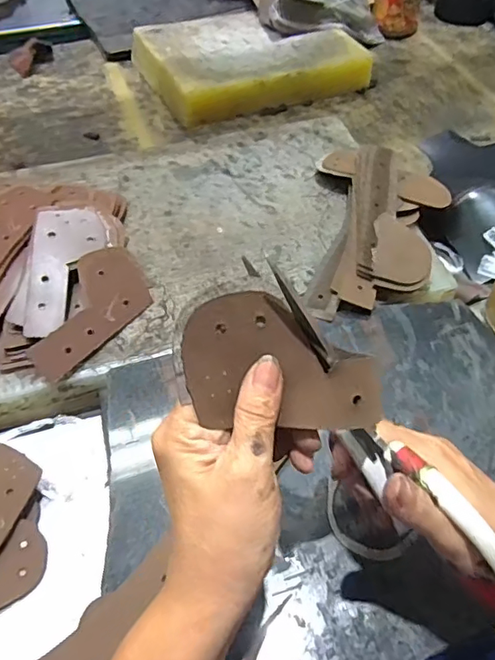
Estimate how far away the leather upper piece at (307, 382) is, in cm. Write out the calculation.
Edges: (181, 362), (374, 362)
True span ≈ 8.7 cm
Apparent span = 374 − 181 = 193 px
Focal length ≈ 530 px
Depth = focal length × true span / apparent span = 530 × 8.7 / 193 = 23.9 cm
